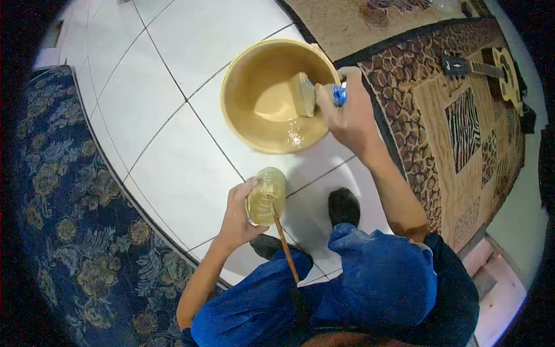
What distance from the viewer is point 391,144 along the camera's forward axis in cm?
46.5

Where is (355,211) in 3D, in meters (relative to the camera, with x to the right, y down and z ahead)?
(0.209, 0.123, 0.492)

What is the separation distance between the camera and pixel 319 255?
1.990 feet

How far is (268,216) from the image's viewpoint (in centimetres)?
42.4

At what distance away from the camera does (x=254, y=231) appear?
353 millimetres

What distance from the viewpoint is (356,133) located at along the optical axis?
22.9cm

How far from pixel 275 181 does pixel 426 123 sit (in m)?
0.542

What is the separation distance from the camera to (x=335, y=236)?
45.5 cm

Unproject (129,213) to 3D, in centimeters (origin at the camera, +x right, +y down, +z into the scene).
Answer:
(-61.7, 16.9, 48.0)

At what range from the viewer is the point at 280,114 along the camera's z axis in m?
0.435

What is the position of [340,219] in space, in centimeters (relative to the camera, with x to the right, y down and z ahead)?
(16.3, 14.6, 49.6)

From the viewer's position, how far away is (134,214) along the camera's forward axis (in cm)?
50.2

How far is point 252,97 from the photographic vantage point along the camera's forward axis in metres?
0.402
